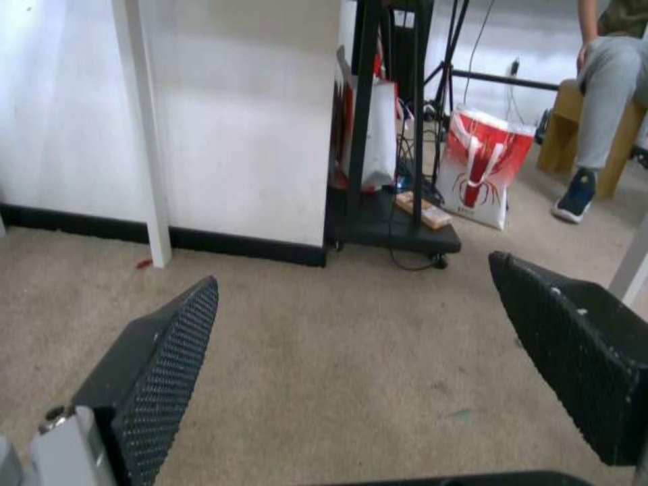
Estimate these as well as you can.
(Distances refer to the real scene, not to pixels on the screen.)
Point (263, 208) is how far from point (192, 133)? No need to be exact.
Answer: Close to 225 millimetres.
Tell me how far into the scene point (372, 274) sits, measured from the camera. No need to be exact.
Answer: 950 millimetres or so.
Which is at less depth: point (497, 160) or point (239, 94)?
Answer: The closer one is point (239, 94).
